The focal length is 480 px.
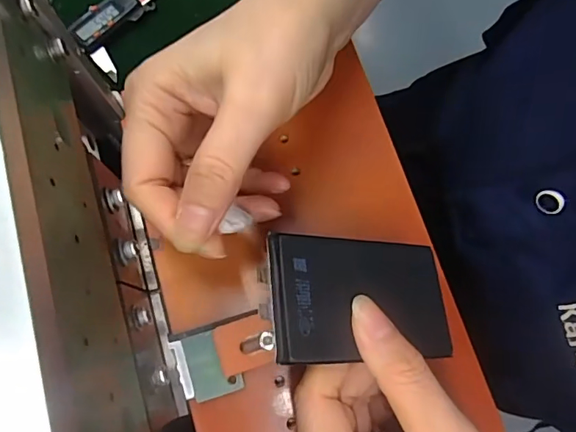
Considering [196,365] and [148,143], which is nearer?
[148,143]

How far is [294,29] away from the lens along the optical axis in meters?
0.18

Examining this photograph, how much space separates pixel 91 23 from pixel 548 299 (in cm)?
39.1

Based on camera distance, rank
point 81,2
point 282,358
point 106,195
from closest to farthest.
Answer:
point 282,358 < point 106,195 < point 81,2

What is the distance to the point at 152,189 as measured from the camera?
0.18m

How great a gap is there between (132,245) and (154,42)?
0.842 feet

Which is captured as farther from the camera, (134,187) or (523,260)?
(523,260)

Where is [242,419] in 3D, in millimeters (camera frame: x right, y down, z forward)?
(-21, 97, 227)

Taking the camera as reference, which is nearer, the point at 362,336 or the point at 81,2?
the point at 362,336

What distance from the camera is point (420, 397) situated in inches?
6.43

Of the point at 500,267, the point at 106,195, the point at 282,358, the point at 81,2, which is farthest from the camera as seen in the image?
the point at 81,2

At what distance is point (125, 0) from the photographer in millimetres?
405

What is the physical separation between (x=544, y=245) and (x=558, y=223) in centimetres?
1.2

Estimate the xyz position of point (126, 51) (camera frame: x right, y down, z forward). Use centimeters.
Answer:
(-13.5, -13.8, 40.0)

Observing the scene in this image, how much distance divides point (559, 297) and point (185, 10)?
0.36m

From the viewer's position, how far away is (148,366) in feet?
0.66

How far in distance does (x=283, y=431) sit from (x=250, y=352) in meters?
0.04

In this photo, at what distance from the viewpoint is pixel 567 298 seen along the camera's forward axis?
8.23 inches

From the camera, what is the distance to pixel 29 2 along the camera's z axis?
0.551ft

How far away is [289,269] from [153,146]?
69 millimetres

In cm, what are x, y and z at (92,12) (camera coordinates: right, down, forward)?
(-16.4, -17.1, 40.2)

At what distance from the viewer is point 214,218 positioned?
0.17 meters

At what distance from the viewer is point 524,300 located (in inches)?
8.90
